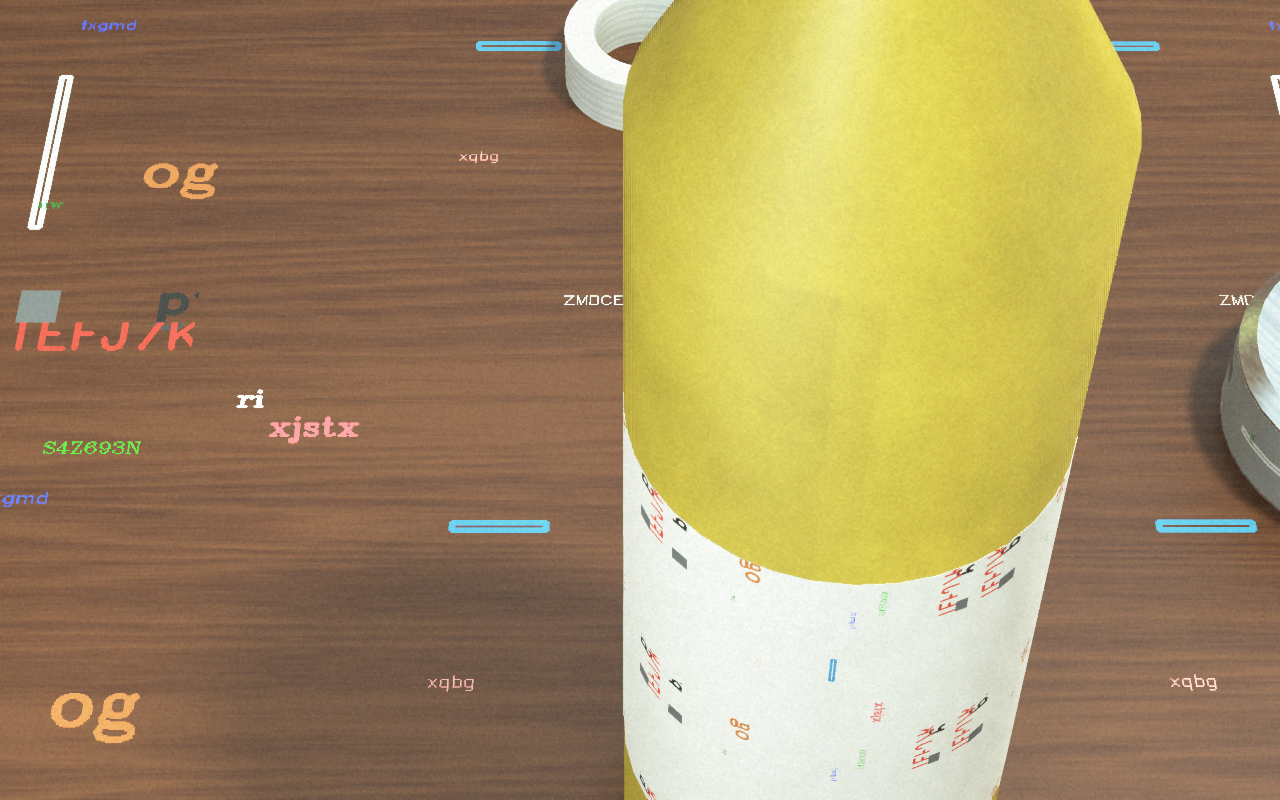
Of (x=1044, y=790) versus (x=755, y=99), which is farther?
(x=1044, y=790)

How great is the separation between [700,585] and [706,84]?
0.373ft

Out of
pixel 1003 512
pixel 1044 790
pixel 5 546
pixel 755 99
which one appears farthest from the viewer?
pixel 5 546

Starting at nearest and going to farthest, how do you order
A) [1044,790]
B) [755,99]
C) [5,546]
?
1. [755,99]
2. [1044,790]
3. [5,546]

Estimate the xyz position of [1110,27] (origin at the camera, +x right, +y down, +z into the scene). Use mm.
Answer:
(148, -117, 781)

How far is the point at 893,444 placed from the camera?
1.385 ft

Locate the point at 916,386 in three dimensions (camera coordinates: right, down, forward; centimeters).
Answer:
(4.6, -0.2, 41.1)

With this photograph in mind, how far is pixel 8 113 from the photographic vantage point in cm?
75.4

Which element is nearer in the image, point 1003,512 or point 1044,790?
point 1003,512

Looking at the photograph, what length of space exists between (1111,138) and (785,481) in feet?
0.270

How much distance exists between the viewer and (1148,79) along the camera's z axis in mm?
765

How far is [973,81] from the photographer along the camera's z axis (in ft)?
1.253

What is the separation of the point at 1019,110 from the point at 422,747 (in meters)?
0.283

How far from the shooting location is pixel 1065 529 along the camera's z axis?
25.78 inches

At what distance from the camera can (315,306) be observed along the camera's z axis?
70.4 centimetres

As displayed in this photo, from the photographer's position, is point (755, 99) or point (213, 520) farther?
point (213, 520)

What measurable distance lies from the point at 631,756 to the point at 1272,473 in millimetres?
199

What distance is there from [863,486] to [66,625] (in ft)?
0.913

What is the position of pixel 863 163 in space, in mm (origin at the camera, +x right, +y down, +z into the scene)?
(35, -37, 386)

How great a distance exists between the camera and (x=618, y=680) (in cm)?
62.4

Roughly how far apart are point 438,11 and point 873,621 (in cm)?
37.6

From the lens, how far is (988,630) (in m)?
0.481

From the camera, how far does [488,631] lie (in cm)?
63.3
